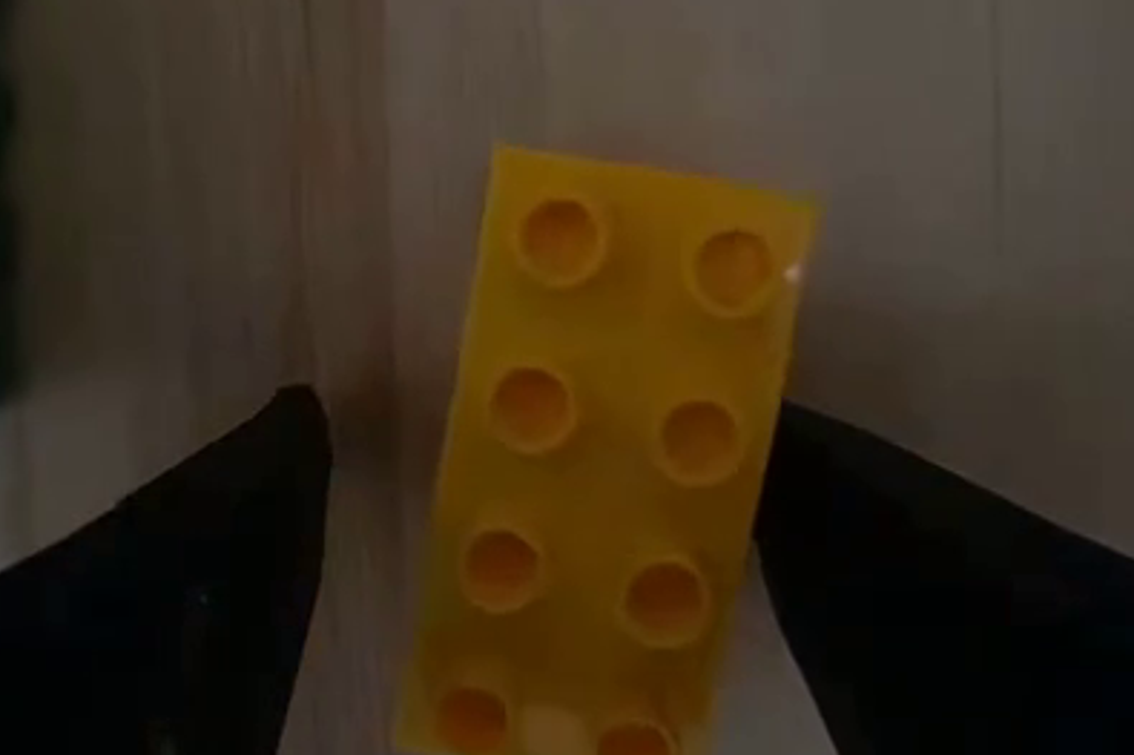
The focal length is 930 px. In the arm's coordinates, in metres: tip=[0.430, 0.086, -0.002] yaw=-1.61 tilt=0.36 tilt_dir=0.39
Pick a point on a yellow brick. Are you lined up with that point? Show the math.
Yellow brick: pixel (618, 457)
Spot straight below the gripper: (551, 439)
Error right in the picture: about 0.008 m
Error up in the picture: about 0.003 m
Picture right, in the arm's axes = (cos(yaw), sin(yaw)) = (cos(-1.61), sin(-1.61)) = (-0.039, -0.999)
Picture up, in the arm's axes = (-sin(yaw), cos(yaw)) = (0.999, -0.039)
Move = error right * picture right + error up * picture up = 0.008 * (-0.039, -0.999) + 0.003 * (0.999, -0.039) = (0.003, -0.008) m
Goal = tip + move = (0.430, 0.086) + (0.003, -0.008) = (0.433, 0.078) m
Length of the move = sqrt(0.003^2 + (-0.008)^2) = 0.009 m
Lined up (within 0.02 m)? 0.009 < 0.02, so yes
